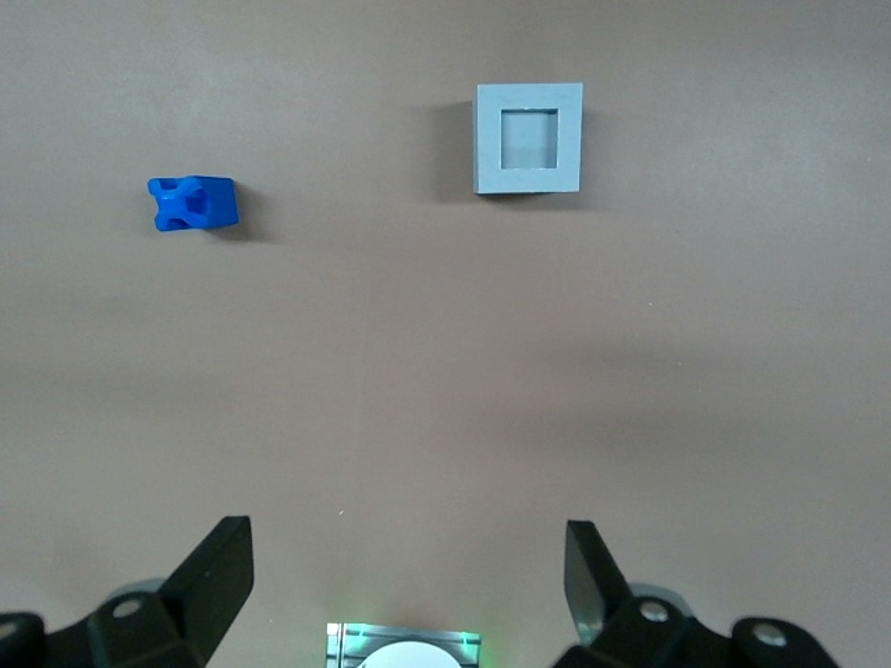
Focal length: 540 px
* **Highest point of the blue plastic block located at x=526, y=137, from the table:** 3.2 inches.
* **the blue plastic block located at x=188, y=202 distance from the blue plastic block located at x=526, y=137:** 12.4 inches.
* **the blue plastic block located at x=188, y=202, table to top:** 2.6 inches.
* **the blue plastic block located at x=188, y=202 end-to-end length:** 2.9 inches.
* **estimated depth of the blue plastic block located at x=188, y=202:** 19.5 inches.
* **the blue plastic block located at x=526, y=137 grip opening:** 3.6 inches.
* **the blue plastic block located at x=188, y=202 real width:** 1.8 inches.
